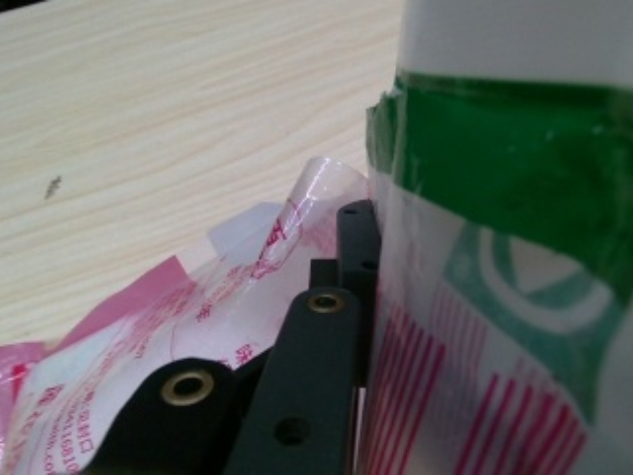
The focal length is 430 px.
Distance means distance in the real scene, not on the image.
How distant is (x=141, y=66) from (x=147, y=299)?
18.1 cm

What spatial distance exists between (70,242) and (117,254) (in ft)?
0.09

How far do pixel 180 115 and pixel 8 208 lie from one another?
0.10m

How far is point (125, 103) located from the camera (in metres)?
0.27

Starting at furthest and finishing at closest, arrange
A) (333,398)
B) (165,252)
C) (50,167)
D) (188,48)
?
(188,48), (50,167), (165,252), (333,398)

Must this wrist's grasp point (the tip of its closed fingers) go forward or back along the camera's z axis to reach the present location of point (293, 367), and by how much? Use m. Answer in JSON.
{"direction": "back", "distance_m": 0.050}

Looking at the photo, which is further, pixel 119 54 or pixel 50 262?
pixel 119 54

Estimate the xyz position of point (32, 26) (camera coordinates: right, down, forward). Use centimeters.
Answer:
(-21.5, -16.0, 33.9)

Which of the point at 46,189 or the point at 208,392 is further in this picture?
the point at 46,189

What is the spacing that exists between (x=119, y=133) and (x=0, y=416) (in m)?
0.16

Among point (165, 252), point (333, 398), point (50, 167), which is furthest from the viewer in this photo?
point (50, 167)

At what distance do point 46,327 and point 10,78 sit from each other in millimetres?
205

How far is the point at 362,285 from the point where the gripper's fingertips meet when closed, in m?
0.03

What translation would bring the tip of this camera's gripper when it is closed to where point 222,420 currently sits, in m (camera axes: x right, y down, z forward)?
(-0.029, 0.021, -0.056)

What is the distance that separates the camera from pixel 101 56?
12.01 inches

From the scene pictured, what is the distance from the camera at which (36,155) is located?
25.5 centimetres

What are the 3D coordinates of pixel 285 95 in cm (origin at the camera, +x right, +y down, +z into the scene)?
(-1.8, -8.4, 25.8)

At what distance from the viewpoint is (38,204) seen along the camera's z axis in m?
0.23

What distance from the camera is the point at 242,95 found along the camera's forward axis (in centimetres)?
26.3

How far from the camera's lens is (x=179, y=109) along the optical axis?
0.26 m

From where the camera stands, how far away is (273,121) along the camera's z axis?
24.7 cm

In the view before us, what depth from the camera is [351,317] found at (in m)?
0.07

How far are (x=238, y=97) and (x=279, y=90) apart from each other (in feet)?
0.08

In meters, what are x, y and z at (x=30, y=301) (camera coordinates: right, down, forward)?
(-0.128, 0.029, 0.200)

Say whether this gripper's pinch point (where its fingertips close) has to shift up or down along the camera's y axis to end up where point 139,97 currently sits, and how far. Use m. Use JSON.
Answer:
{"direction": "up", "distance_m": 0.089}

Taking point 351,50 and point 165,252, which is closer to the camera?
point 165,252

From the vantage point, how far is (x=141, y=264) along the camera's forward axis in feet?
0.67
